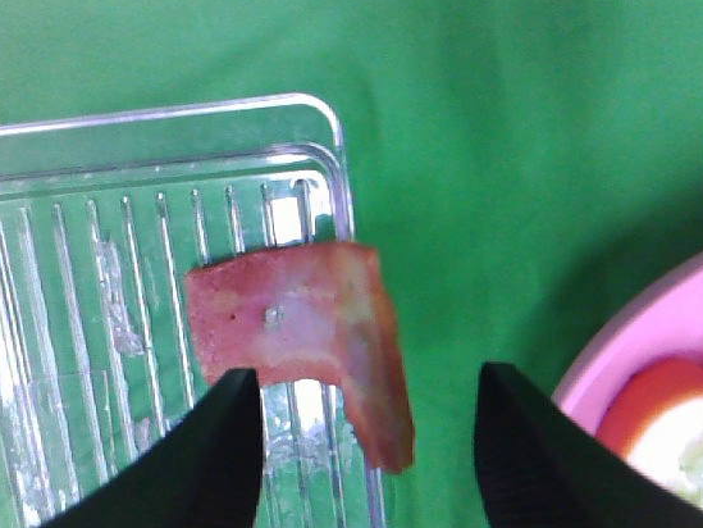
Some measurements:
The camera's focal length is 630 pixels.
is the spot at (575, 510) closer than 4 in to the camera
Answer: Yes.
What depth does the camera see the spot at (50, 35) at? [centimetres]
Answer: 19.0
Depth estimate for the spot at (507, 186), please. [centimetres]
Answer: 18.9
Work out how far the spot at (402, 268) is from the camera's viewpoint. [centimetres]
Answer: 19.6
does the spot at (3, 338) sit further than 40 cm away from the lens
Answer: No.
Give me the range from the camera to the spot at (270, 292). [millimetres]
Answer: 198
